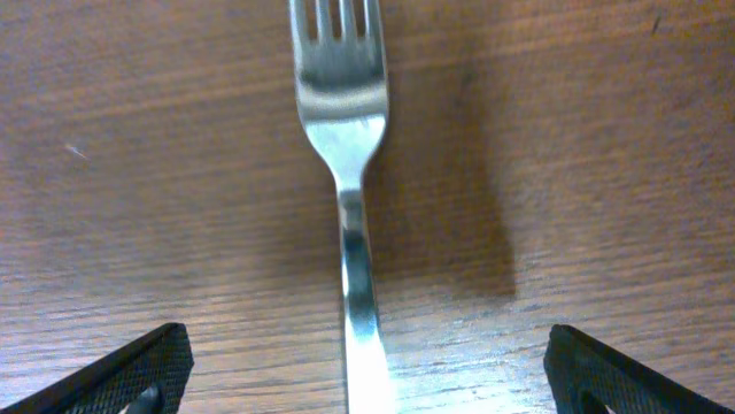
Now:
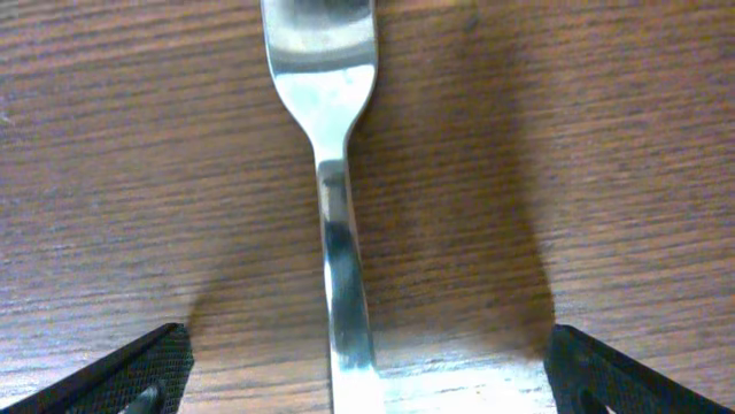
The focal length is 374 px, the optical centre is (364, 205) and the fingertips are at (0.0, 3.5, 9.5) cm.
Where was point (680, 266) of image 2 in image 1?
[649, 282]
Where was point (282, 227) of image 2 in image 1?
[306, 246]
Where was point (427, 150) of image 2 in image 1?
[431, 182]
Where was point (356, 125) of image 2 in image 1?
[371, 161]
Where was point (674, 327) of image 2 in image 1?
[646, 336]
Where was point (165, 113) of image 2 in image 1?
[210, 150]
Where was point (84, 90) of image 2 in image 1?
[145, 131]
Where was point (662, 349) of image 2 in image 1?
[636, 355]
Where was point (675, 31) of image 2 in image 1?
[638, 85]
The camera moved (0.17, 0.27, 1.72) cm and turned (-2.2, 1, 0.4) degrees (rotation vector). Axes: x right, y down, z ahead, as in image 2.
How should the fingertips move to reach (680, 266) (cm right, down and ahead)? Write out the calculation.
Same point in image 1: (649, 282)
Lens distortion: small
Without the rotation = (649, 282) rotated by (2.2, -1, -0.4) degrees = (637, 264)
Parallax in x = 637 - 680 = -43 px
Pixels from centre = 637 - 364 = 273 px
Depth = (focal length * move right - pixels from centre * move ahead) / parallax = (374 * 0.17 - 273 * 1.72) / (-43) = (63.58 - 469.56) / (-43) = -405.98 / (-43) = 9.4 cm
Right of the camera = (x - centre x) * depth / focal length = (680 - 364) * 9.4 / 374 = 7.9 cm
Down from the camera = (y - centre y) * depth / focal length = (266 - 205) * 9.4 / 374 = 1.5 cm
From the fingertips = (right, down, depth) - fingertips = (7.9, 1.5, 9.4) - (0.0, 3.5, 9.5) = (7.9, -2.0, -0.1) cm
Is that point where the fingertips would close? no
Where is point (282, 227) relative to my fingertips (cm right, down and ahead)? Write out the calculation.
Same point in image 1: (306, 246)
Lens distortion: small
Without the rotation = (306, 246) rotated by (2.2, -1, -0.4) degrees = (300, 232)
Parallax in x = 300 - 282 = 18 px
Pixels from centre = 300 - 364 = -64 px
Depth = (focal length * move right - pixels from centre * move ahead) / parallax = (374 * 0.17 - (-64) * 1.72) / 18 = (63.58 - (-110.08)) / 18 = 173.66 / 18 = 9.6 cm
Right of the camera = (x - centre x) * depth / focal length = (282 - 364) * 9.6 / 374 = -2.1 cm
Down from the camera = (y - centre y) * depth / focal length = (227 - 205) * 9.6 / 374 = 0.6 cm
From the fingertips = (right, down, depth) - fingertips = (-2.1, 0.6, 9.6) - (0.0, 3.5, 9.5) = (-2.1, -2.9, 0.1) cm
Is that point where the fingertips would close? no
